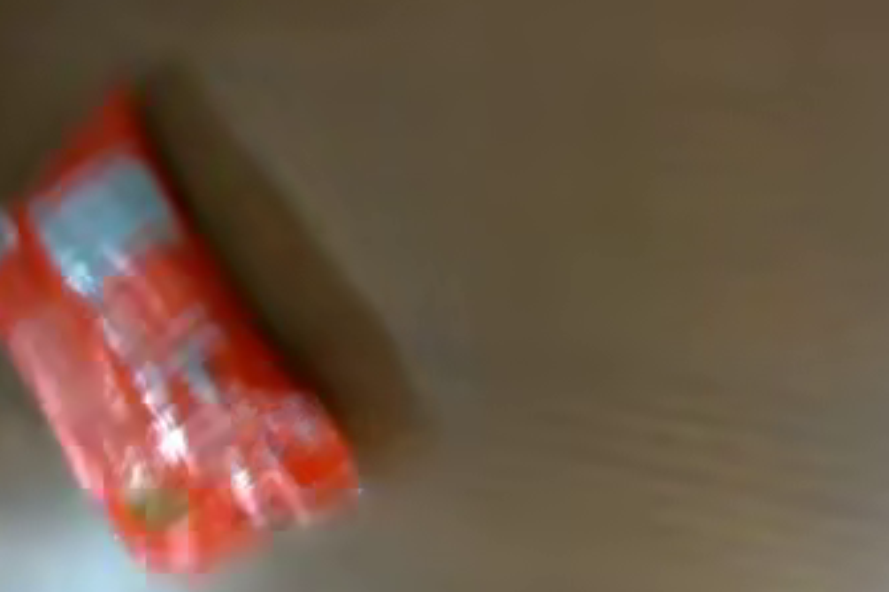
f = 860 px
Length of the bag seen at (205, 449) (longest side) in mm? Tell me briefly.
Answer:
Approximately 152 mm.
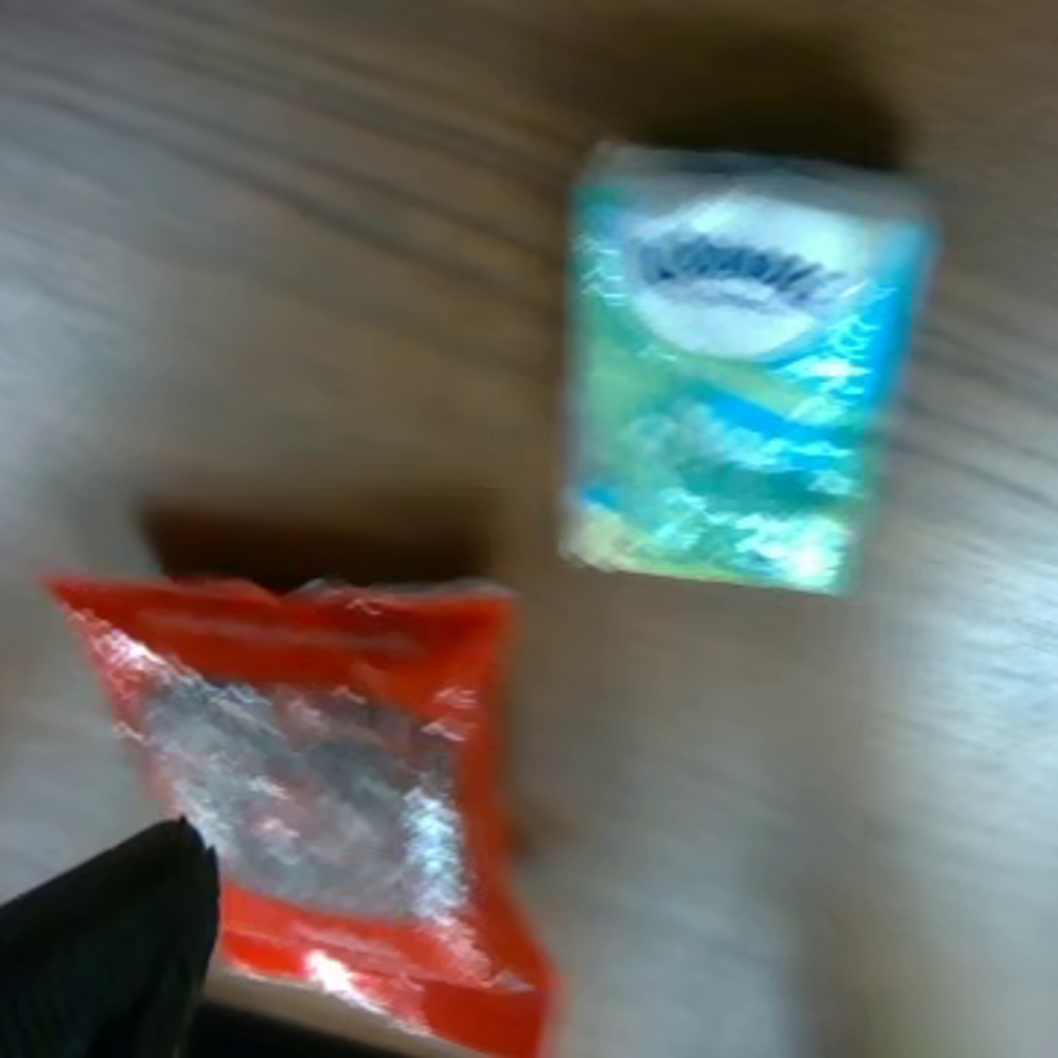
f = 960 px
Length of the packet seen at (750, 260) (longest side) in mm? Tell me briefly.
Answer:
Approximately 75 mm.
